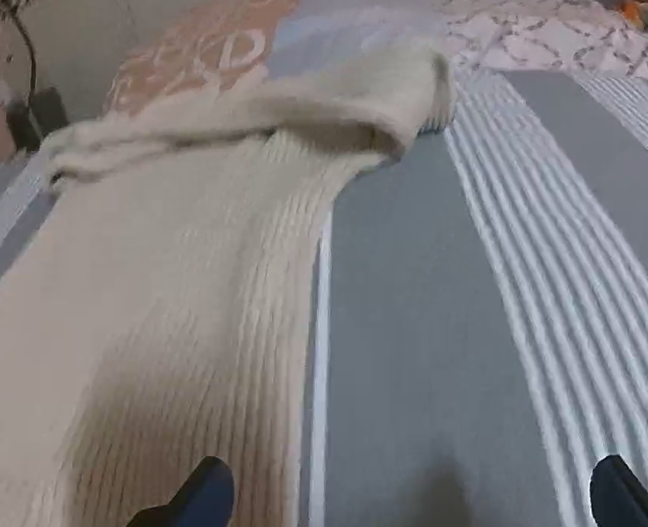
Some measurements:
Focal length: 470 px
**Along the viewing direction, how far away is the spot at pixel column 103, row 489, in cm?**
The depth is 17.5 centimetres.

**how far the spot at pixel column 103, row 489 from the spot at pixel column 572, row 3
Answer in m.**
approx 2.181 metres

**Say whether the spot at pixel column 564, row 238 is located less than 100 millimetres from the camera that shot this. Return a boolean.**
False

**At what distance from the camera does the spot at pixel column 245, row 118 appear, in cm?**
Its depth is about 40.6 centimetres.

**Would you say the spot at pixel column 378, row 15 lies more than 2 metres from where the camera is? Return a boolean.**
False

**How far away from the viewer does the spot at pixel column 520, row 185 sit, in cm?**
Depth: 30.5 centimetres.

